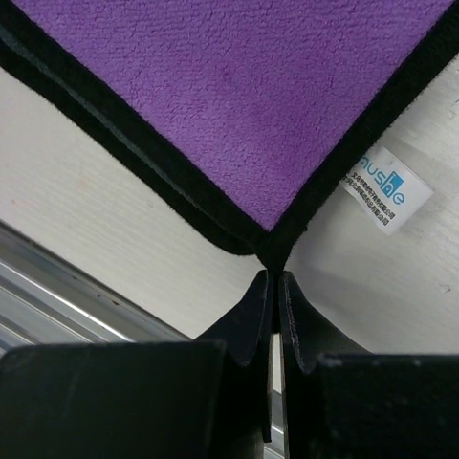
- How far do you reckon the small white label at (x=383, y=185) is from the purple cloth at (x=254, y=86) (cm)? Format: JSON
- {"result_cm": 6}
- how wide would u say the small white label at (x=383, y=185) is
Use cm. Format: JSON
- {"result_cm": 3}
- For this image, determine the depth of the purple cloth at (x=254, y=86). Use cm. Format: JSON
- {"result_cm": 13}
